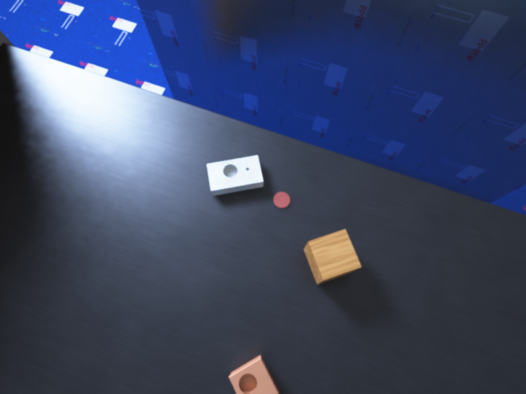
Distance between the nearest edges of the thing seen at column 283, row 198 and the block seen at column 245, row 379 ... 7.4 inches
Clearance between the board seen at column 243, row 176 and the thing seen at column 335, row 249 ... 4.1 inches
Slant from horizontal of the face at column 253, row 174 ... 0°
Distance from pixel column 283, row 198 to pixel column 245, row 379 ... 9.0 inches
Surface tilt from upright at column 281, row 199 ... 90°
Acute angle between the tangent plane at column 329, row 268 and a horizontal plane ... 0°
